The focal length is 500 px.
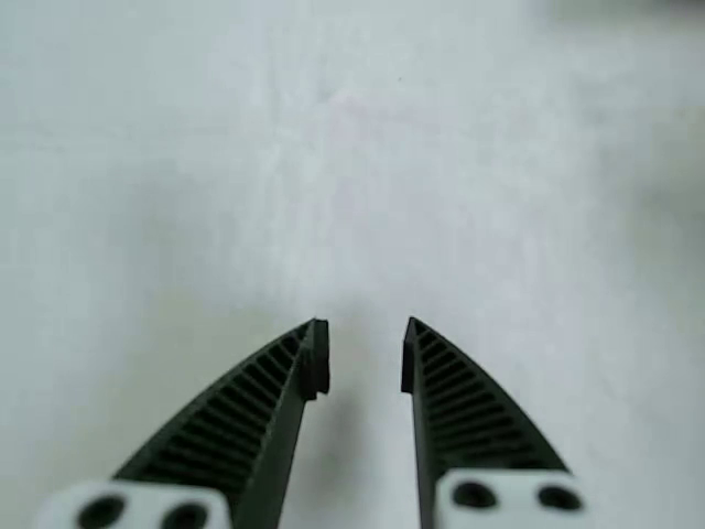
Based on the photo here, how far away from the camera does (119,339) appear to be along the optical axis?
0.178m

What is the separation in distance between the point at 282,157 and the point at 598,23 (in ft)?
0.402

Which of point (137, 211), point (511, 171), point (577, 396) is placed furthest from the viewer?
point (137, 211)

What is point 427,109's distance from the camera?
18.0 cm

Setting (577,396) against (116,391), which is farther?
(116,391)

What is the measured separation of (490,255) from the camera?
15.8 cm

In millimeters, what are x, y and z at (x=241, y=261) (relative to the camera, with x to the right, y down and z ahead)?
(-40, -1, 177)

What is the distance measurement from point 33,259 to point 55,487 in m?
0.087

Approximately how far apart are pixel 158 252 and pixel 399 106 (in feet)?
0.344

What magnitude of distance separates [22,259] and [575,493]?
8.27 inches

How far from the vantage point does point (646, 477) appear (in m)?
0.131

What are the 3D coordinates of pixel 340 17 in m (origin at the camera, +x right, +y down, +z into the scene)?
(-0.005, -0.100, 0.203)

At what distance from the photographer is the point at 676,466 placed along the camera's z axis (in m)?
0.130

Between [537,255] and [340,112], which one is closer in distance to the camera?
[537,255]

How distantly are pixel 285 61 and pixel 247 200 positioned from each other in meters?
0.062

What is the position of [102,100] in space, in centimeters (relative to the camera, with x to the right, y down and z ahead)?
(-10.9, -7.0, 21.6)

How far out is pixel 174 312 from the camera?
17.6cm

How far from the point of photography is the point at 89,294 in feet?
0.612

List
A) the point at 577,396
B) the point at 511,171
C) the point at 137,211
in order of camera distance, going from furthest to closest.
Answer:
1. the point at 137,211
2. the point at 511,171
3. the point at 577,396

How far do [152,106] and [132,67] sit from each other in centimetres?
2.5

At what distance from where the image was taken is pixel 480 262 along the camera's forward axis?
0.519 ft

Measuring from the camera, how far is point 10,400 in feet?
0.588
